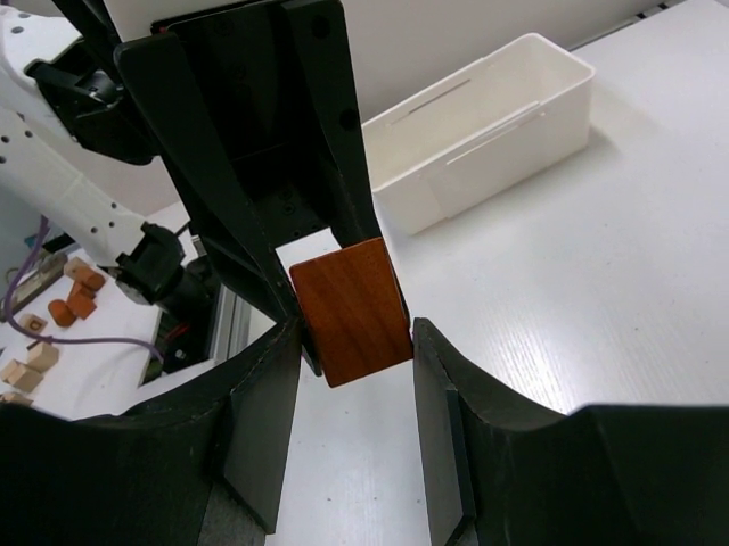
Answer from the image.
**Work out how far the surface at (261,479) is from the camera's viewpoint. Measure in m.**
0.094 meters

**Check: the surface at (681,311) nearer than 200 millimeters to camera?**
No

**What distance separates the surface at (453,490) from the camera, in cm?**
6.9 centimeters

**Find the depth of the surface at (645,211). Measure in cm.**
44.0 centimeters

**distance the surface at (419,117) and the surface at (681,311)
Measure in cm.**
37.3 centimeters

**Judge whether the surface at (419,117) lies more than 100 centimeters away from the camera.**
No

